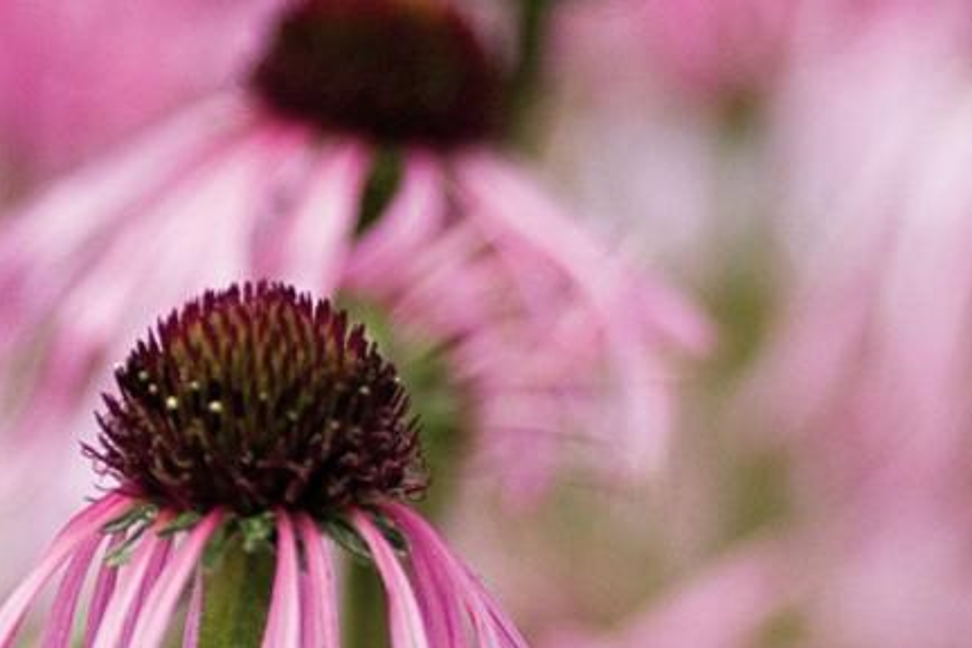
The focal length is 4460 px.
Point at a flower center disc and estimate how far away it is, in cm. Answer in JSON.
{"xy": [257, 410], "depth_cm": 36.2}
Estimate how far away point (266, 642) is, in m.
0.34
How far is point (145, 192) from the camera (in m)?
0.50
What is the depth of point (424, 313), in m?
0.46
